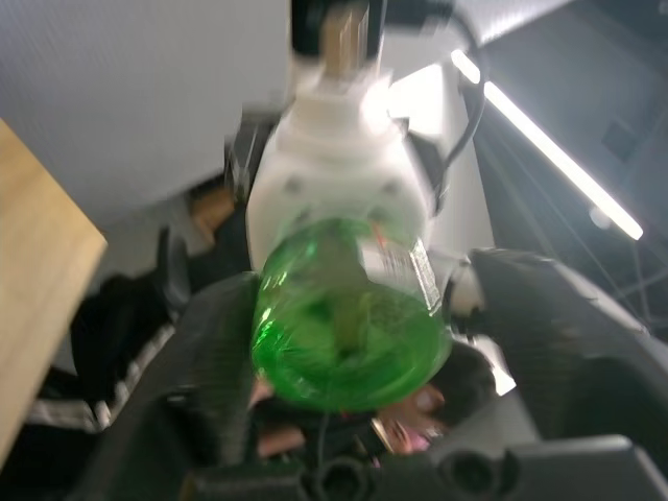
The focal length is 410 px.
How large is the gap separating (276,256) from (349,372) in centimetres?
3.4

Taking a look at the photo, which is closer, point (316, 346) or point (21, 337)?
point (316, 346)

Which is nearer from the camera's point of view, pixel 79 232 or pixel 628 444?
pixel 628 444

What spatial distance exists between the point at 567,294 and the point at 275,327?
57 mm

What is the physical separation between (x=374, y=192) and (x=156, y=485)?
0.085 meters

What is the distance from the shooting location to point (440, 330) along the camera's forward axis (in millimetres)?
95

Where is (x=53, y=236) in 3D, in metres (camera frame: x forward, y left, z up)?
(0.470, 0.326, 0.018)

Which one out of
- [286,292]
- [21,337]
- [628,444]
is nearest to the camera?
[628,444]

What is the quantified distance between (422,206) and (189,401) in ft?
0.270

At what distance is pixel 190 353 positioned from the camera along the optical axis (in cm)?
7.3

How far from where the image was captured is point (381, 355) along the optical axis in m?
0.097

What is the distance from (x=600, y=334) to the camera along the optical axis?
69mm

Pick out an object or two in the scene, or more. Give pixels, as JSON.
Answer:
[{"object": "long strip light", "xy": [552, 158]}]

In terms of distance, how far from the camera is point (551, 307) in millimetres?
74

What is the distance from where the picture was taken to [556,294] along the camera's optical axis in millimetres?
75

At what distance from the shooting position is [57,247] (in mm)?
473

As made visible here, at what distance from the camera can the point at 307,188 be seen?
0.385 ft

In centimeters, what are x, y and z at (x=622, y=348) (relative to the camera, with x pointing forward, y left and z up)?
(6.7, -4.7, -1.6)
